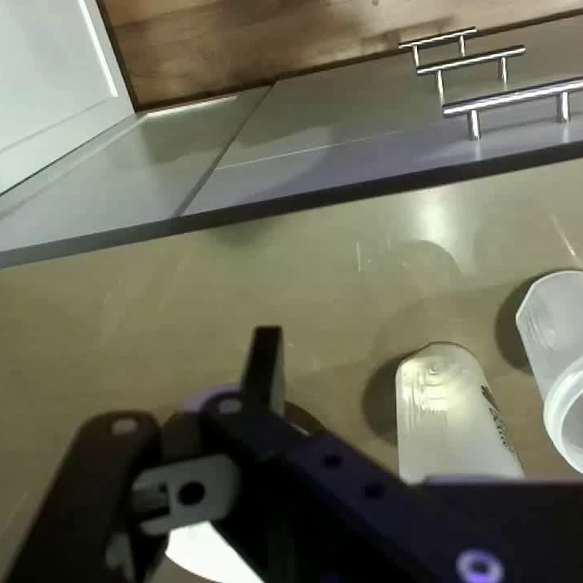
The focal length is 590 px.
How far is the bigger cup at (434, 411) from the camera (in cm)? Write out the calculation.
True size ≈ 7.2 cm
Endpoints: (395, 413), (497, 409)
Apparent size = √((497 - 395)² + (413 - 409)²) = 102 px
Distance = focal length · true size / apparent size = 590 · 7.2 / 102 = 41.6 cm
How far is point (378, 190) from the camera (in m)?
0.43
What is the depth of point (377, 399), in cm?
50.1
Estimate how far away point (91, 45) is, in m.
1.15
